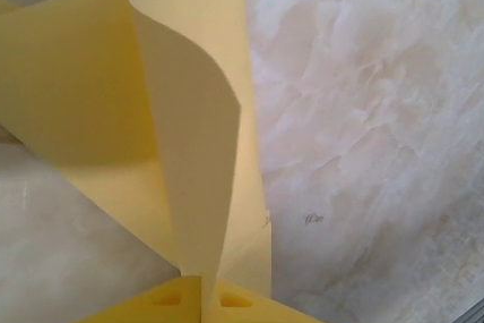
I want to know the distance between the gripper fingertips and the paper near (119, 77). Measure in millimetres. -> About 55mm
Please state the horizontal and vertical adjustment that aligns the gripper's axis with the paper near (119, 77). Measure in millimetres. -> Left by 20mm, then up by 37mm
